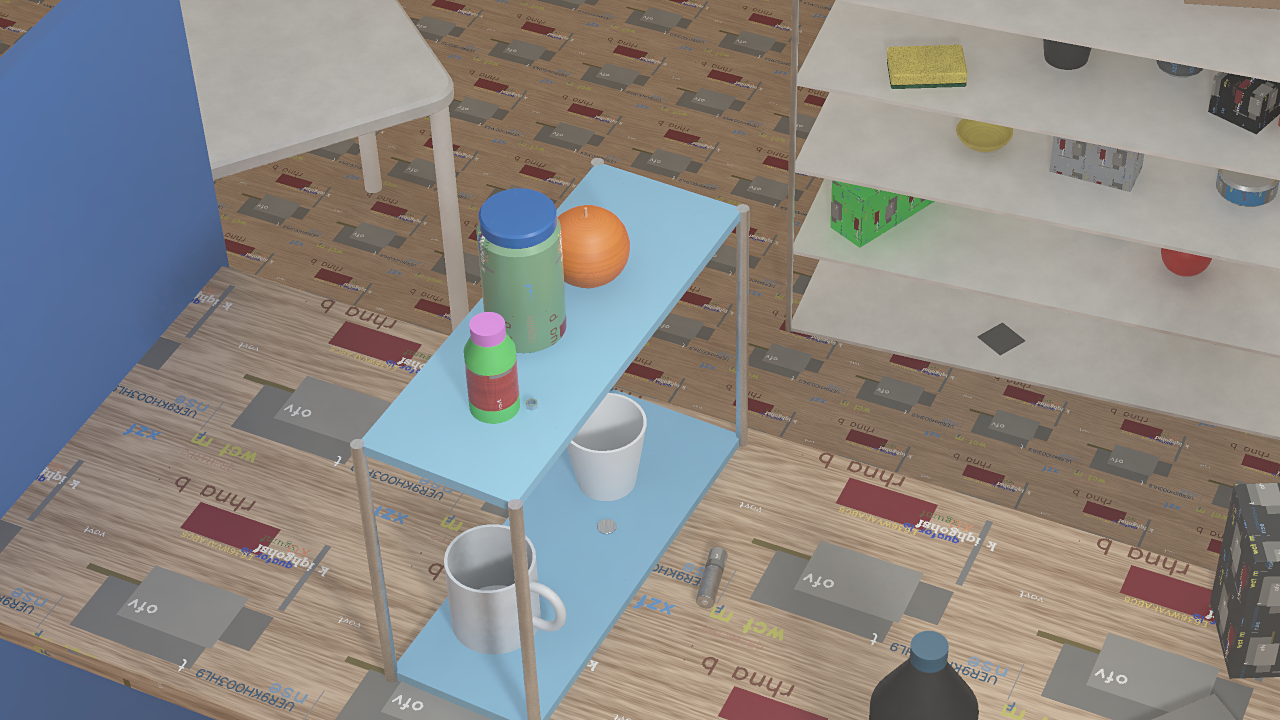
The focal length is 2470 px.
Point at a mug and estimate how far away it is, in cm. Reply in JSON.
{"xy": [492, 591], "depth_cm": 228.2}
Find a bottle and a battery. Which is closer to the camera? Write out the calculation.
Bottle: at (491, 370), depth ≈ 209.0 cm
Battery: at (711, 577), depth ≈ 239.5 cm
Depths: 209.0 < 239.5
Answer: bottle
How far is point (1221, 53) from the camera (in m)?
3.19
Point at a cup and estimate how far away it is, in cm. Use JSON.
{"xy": [609, 448], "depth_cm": 251.2}
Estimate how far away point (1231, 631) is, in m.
2.30
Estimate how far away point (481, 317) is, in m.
2.09
